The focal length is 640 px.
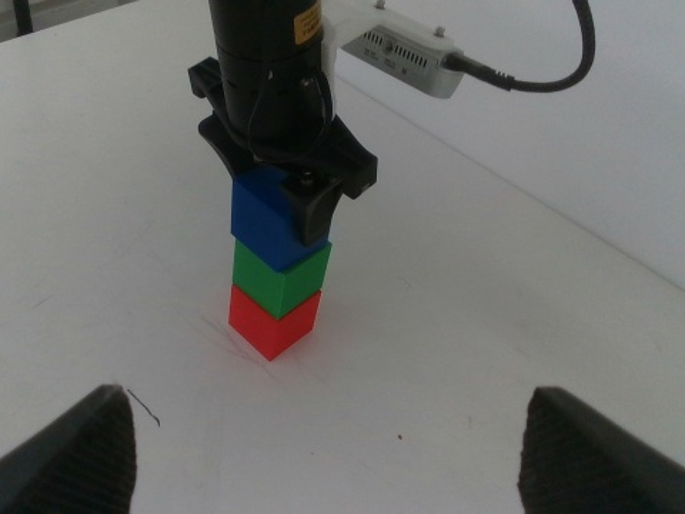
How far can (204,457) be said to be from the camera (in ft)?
1.444

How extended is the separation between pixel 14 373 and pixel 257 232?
20.9cm

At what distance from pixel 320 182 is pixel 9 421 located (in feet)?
0.891

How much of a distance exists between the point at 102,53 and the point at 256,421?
1.671 feet

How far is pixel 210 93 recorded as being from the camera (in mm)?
377

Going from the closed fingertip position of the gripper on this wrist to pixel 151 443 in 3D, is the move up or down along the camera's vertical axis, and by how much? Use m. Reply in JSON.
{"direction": "down", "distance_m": 0.097}

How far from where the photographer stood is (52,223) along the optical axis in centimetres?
55.6

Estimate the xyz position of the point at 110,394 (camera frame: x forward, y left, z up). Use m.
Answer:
(0.107, 0.039, -0.023)

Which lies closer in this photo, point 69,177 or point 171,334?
point 171,334

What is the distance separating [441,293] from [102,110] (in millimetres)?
404

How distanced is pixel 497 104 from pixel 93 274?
17.36 inches

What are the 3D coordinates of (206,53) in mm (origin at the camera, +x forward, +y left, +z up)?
(793, 169, 253)

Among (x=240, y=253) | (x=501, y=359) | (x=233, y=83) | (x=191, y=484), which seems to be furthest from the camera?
(x=501, y=359)

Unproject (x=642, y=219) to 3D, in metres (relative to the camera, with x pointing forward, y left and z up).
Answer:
(0.655, -0.290, 0.037)

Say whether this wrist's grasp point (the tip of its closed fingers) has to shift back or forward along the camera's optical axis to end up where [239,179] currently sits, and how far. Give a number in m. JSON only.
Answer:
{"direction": "forward", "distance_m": 0.293}

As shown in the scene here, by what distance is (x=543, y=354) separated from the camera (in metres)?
0.569

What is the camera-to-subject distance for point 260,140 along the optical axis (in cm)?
34.7

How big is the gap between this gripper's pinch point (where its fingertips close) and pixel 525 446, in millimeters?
36

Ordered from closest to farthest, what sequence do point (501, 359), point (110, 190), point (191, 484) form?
point (191, 484)
point (501, 359)
point (110, 190)

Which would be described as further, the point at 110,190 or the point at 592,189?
the point at 592,189

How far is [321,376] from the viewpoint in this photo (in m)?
0.507

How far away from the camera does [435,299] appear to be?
1.927ft

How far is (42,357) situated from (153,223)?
0.540 ft

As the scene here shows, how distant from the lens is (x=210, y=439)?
1.478 ft

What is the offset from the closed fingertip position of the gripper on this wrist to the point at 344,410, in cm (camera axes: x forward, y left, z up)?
(37.1, -0.4, -8.3)

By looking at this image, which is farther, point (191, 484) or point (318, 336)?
point (318, 336)

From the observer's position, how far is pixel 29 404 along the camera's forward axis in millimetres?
438
